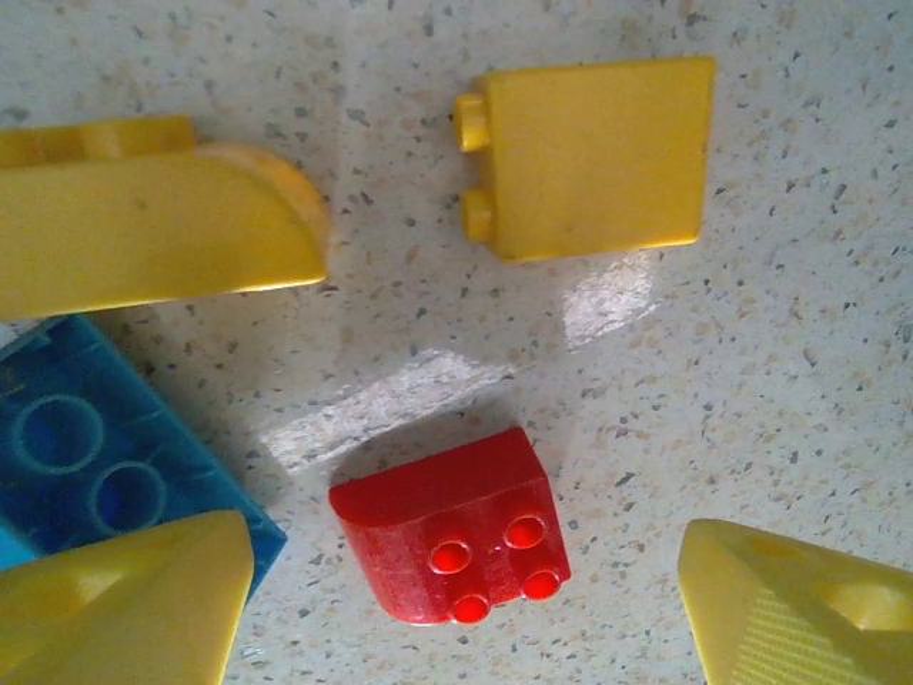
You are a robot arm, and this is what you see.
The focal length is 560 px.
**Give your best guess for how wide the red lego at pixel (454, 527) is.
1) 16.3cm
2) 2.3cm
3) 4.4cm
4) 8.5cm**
3

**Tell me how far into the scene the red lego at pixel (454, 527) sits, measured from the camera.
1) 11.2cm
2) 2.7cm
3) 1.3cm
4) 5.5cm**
1

